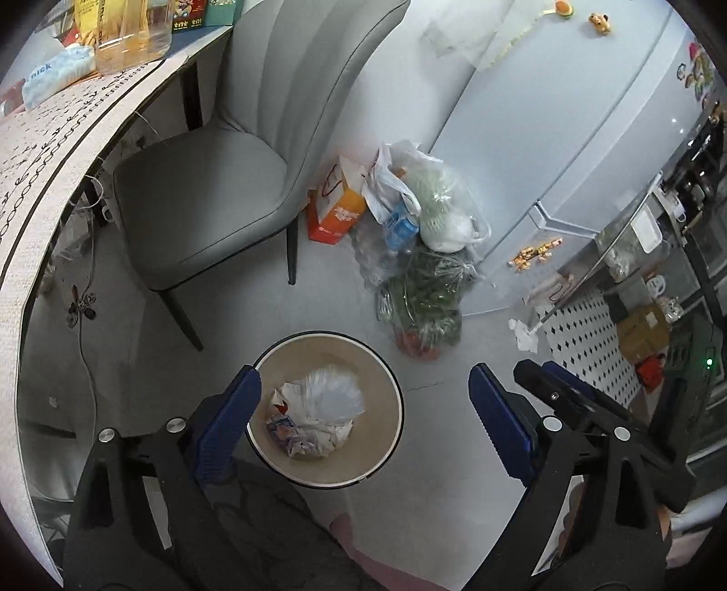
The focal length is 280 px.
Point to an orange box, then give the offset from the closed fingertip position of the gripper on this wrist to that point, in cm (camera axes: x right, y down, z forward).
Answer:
(339, 209), offset (-7.9, -30.6, 77.0)

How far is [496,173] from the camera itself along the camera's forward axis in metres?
0.677

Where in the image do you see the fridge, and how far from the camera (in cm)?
(545,137), 49.8 cm

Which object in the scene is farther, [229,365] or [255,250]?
[255,250]

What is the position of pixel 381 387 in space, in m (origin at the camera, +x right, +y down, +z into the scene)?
(0.032, 0.161, 0.450)

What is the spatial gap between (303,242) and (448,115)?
0.720 m

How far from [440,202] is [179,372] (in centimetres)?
88.8

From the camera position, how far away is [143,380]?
0.614 metres

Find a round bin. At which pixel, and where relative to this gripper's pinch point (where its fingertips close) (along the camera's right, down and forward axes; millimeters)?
(384, 448), offset (33, 207, 251)

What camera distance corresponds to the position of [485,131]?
67.6cm

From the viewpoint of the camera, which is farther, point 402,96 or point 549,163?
point 402,96

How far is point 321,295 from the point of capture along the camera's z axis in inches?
37.00

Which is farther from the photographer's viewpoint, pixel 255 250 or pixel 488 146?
pixel 255 250

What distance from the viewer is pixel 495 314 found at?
46.11 inches

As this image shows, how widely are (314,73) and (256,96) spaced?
226mm

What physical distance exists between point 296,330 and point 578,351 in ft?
4.980

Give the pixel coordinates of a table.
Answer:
[50, 150]

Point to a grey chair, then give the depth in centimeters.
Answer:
(200, 205), 45.2 centimeters

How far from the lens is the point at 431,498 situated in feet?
2.337

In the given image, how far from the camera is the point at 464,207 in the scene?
0.710 meters

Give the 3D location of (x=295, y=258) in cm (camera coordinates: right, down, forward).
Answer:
(-20.1, -9.8, 80.7)

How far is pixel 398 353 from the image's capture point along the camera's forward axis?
92.5 centimetres
